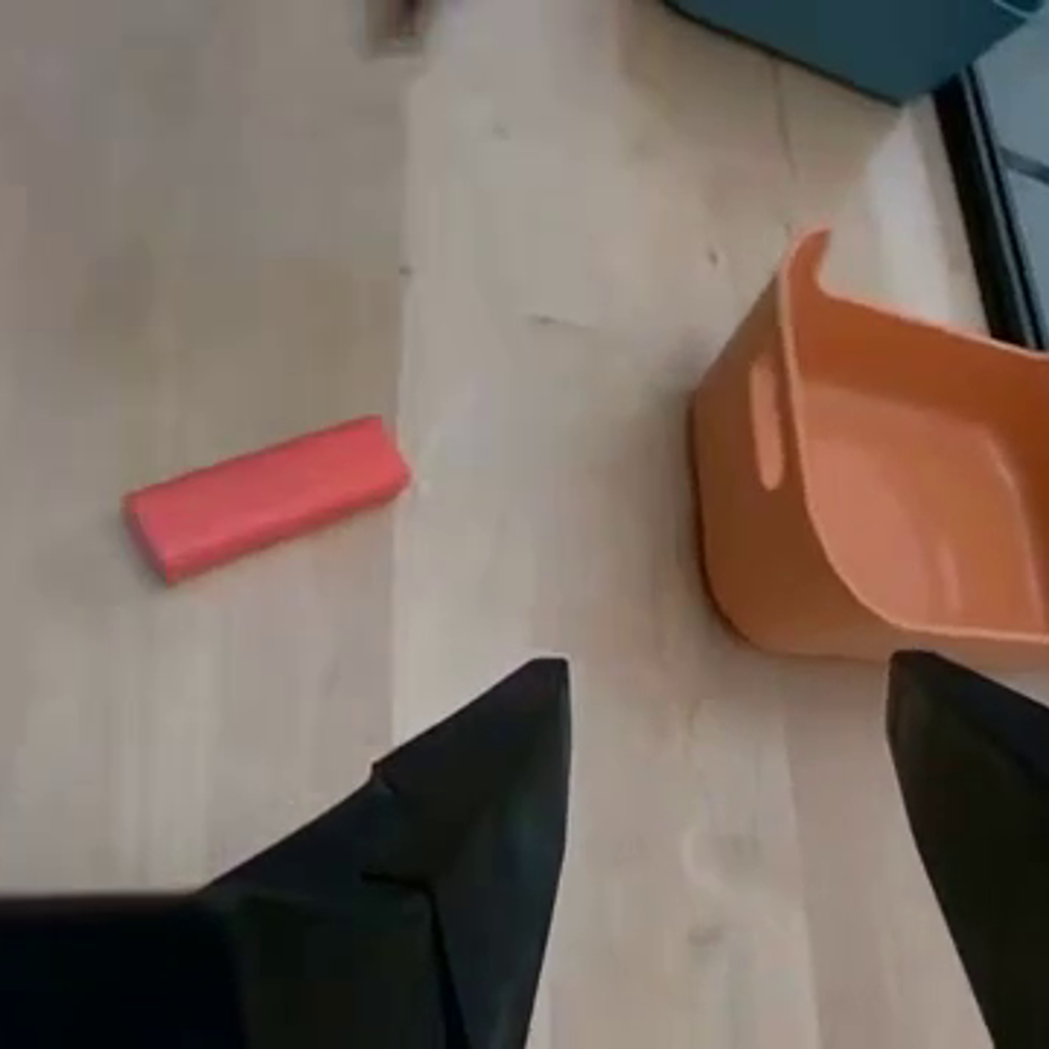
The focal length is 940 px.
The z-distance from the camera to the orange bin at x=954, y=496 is 17 inches.
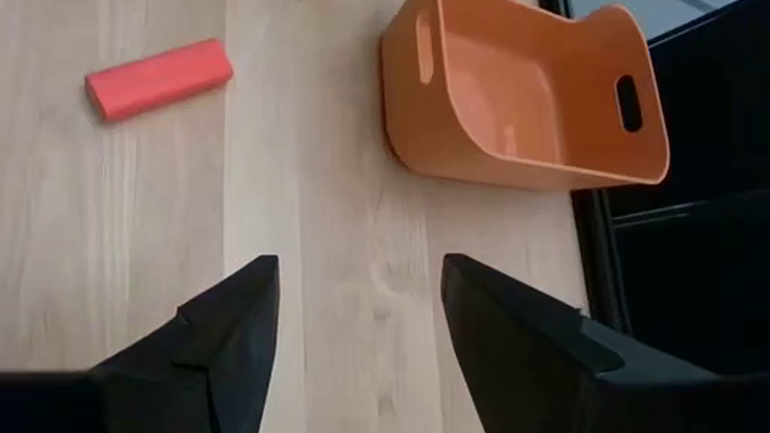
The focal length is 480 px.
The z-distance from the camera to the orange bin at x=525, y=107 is 16 inches.
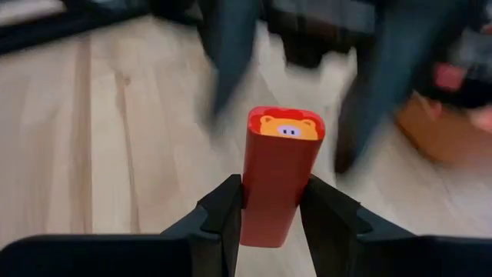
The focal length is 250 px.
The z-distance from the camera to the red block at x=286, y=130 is 3 inches.
